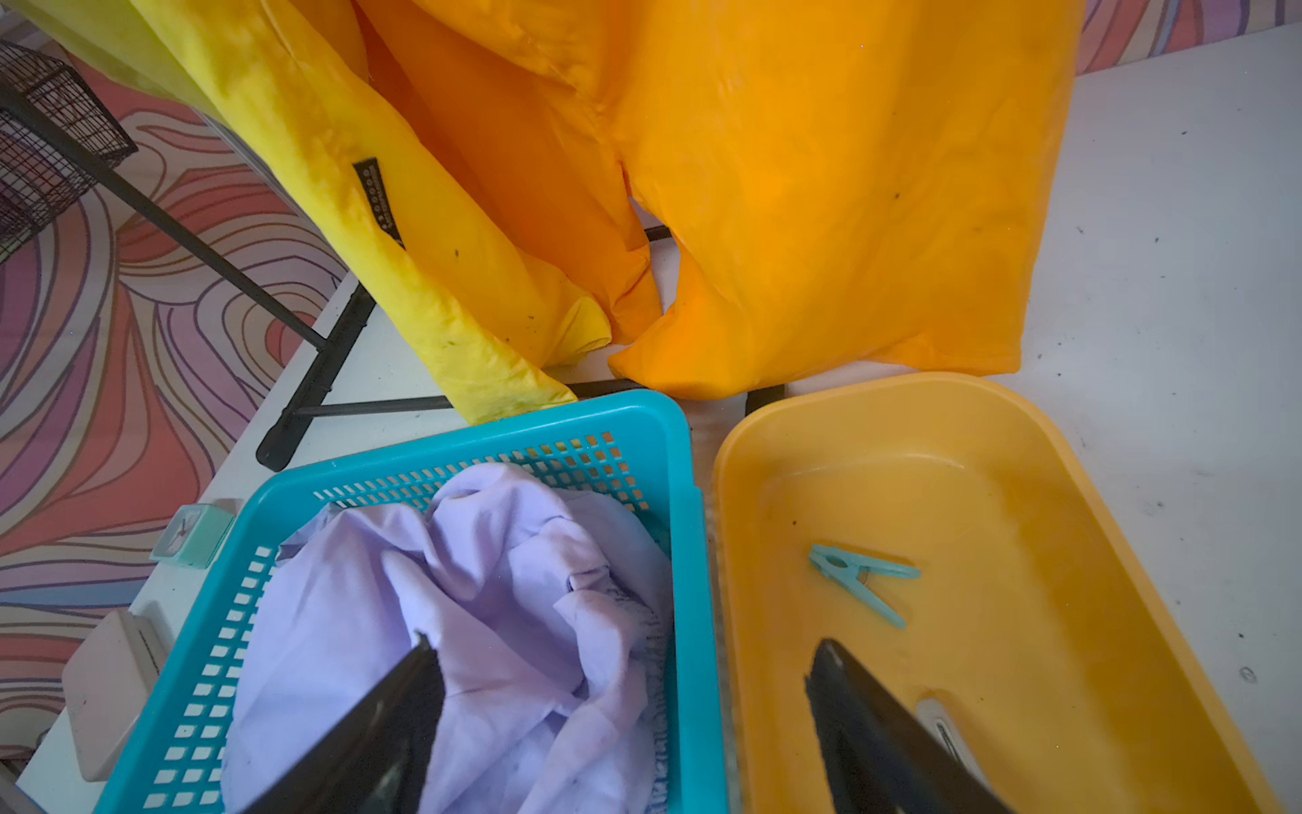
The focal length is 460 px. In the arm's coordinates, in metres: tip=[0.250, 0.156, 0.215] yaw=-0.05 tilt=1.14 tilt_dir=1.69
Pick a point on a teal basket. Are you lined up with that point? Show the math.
Teal basket: at (697, 635)
Where the gripper would land, going straight down: (738, 723)
Gap right in the image: about -0.008 m
Gap up in the image: about 0.028 m
Image right, in the arm's axes = (cos(yaw), sin(yaw)) = (cos(-0.05), sin(-0.05)) = (0.999, -0.050)
Image up, in the arm's axes = (-sin(yaw), cos(yaw)) = (0.050, 0.999)
Move = gap right * image right + gap up * image up = -0.008 * (0.999, -0.050) + 0.028 * (0.050, 0.999) = (-0.007, 0.028) m
Target = tip + move = (0.250, 0.156) + (-0.007, 0.028) = (0.243, 0.184) m
Distance to move = sqrt((-0.007)^2 + 0.028^2) = 0.029 m
Lined up (within 0.02 m)? 0.029 >= 0.02, so no
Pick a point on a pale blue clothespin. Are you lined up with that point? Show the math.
Pale blue clothespin: at (850, 569)
Where the gripper would land, going straight down: (738, 723)
Gap right in the image: about 0.065 m
Gap up in the image: about 0.073 m
Image right, in the arm's axes = (cos(yaw), sin(yaw)) = (cos(-0.05), sin(-0.05)) = (0.999, -0.050)
Image up, in the arm's axes = (-sin(yaw), cos(yaw)) = (0.050, 0.999)
Move = gap right * image right + gap up * image up = 0.065 * (0.999, -0.050) + 0.073 * (0.050, 0.999) = (0.069, 0.070) m
Target = tip + move = (0.250, 0.156) + (0.069, 0.070) = (0.319, 0.226) m
Distance to move = sqrt(0.069^2 + 0.070^2) = 0.098 m
Lined up (within 0.02 m)? 0.098 >= 0.02, so no
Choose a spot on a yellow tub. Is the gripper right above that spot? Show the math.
Yellow tub: at (1056, 458)
Where the gripper would land, going straight down: (738, 723)
Gap right in the image: about 0.161 m
Gap up in the image: about 0.095 m
Image right, in the arm's axes = (cos(yaw), sin(yaw)) = (cos(-0.05), sin(-0.05)) = (0.999, -0.050)
Image up, in the arm's axes = (-sin(yaw), cos(yaw)) = (0.050, 0.999)
Move = gap right * image right + gap up * image up = 0.161 * (0.999, -0.050) + 0.095 * (0.050, 0.999) = (0.166, 0.087) m
Target = tip + move = (0.250, 0.156) + (0.166, 0.087) = (0.416, 0.243) m
Distance to move = sqrt(0.166^2 + 0.087^2) = 0.187 m
Lined up (within 0.02 m)? 0.187 >= 0.02, so no
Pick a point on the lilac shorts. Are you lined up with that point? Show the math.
Lilac shorts: at (494, 599)
Where the gripper would land, going straight down: (738, 723)
Gap right in the image: about -0.128 m
Gap up in the image: about 0.057 m
Image right, in the arm's axes = (cos(yaw), sin(yaw)) = (cos(-0.05), sin(-0.05)) = (0.999, -0.050)
Image up, in the arm's axes = (-sin(yaw), cos(yaw)) = (0.050, 0.999)
Move = gap right * image right + gap up * image up = -0.128 * (0.999, -0.050) + 0.057 * (0.050, 0.999) = (-0.125, 0.063) m
Target = tip + move = (0.250, 0.156) + (-0.125, 0.063) = (0.125, 0.219) m
Distance to move = sqrt((-0.125)^2 + 0.063^2) = 0.140 m
Lined up (within 0.02 m)? 0.140 >= 0.02, so no
